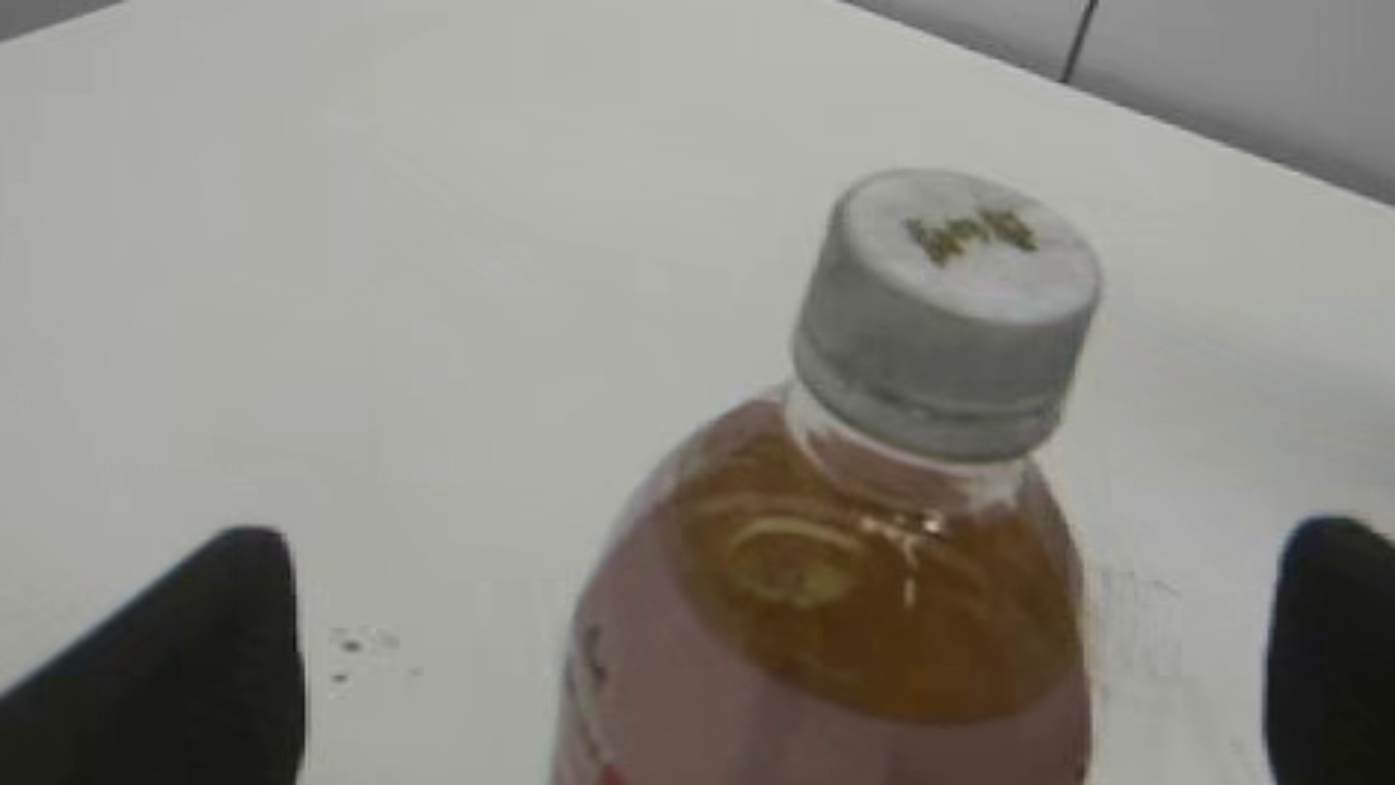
* **the bottle at (824, 715) depth (from camera) (cm):** 15.1
